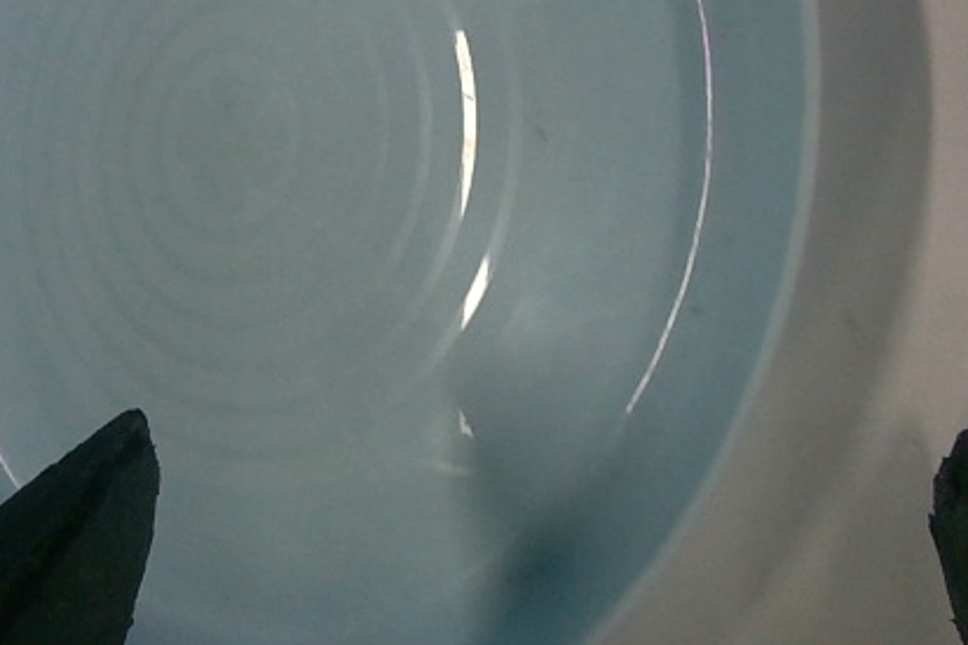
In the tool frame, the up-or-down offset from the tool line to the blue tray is 0.3cm up.
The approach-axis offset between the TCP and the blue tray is 5.3cm.
